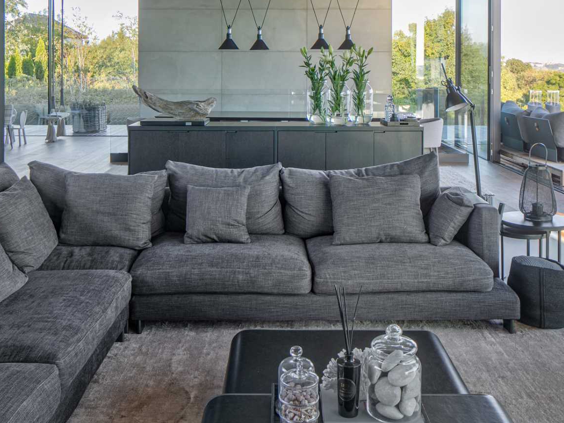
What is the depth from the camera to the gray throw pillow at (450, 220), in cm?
329.9
